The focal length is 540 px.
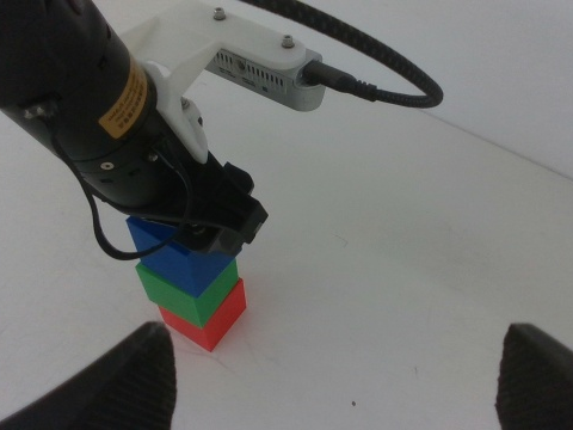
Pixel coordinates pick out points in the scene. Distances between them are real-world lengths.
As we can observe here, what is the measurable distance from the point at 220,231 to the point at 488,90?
399 mm

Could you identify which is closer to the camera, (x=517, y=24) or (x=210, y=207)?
(x=210, y=207)

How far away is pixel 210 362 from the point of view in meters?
0.449

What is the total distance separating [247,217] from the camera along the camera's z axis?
28.4 centimetres

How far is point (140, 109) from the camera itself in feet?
0.729

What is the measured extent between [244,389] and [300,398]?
0.046 meters

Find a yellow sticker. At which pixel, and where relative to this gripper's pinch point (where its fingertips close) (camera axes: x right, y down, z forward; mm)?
(125, 98), offset (-73, -78, 94)

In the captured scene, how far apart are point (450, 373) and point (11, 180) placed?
46.2 centimetres

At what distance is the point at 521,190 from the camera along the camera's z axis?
1.862 ft

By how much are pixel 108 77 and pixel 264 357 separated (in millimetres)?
306

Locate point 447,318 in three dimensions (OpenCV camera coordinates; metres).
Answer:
(0.143, 0.092, 0.476)

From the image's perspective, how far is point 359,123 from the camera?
0.622m

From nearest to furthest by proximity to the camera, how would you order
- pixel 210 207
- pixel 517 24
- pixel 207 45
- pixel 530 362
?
pixel 530 362, pixel 207 45, pixel 210 207, pixel 517 24

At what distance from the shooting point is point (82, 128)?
20.8 centimetres

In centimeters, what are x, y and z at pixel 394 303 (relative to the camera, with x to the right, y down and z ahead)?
(9.8, 8.0, 48.4)

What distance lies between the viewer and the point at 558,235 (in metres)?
0.534

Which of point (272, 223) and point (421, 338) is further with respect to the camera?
point (272, 223)

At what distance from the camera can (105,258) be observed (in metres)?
0.507
